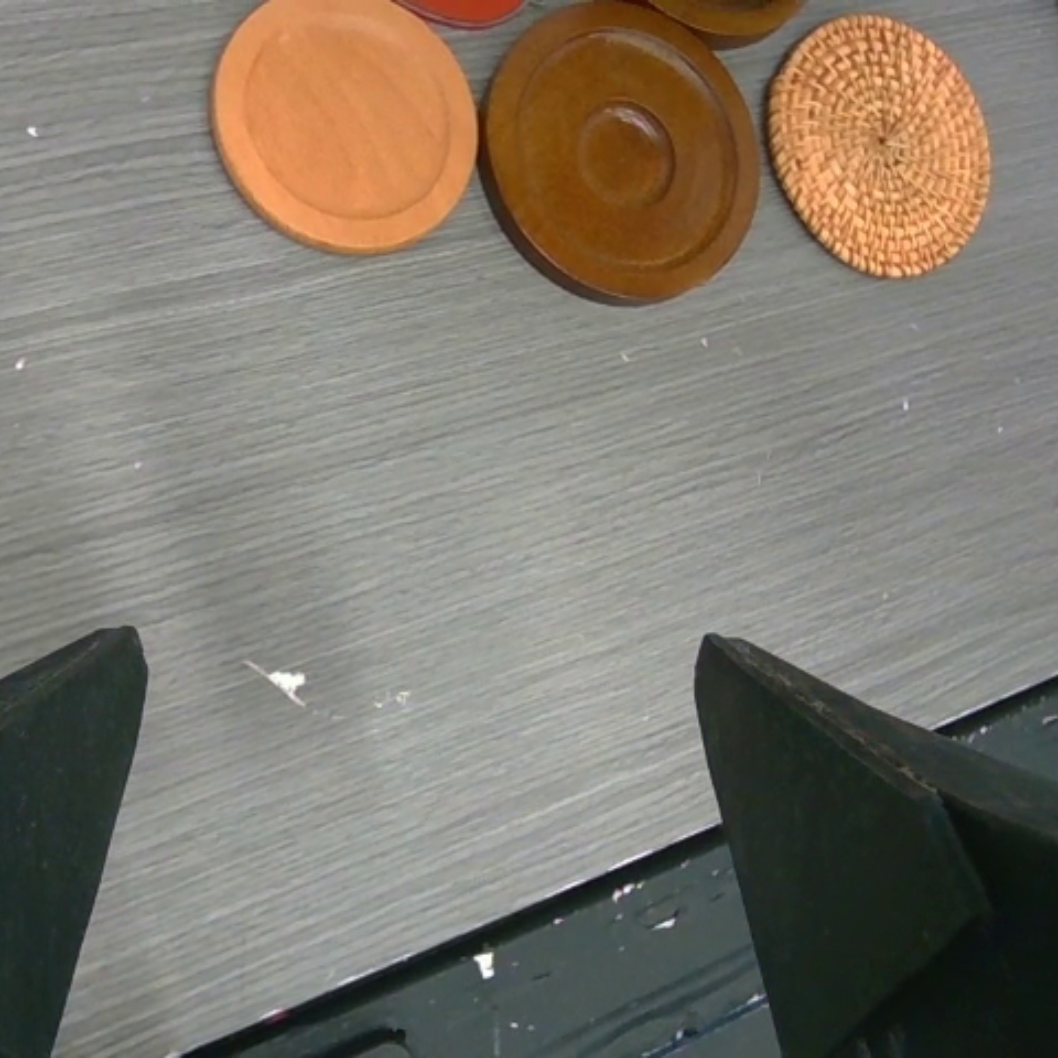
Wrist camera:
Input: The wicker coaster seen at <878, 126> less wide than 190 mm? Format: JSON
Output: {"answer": true}
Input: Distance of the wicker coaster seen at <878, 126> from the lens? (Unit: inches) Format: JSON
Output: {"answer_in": 15.0}
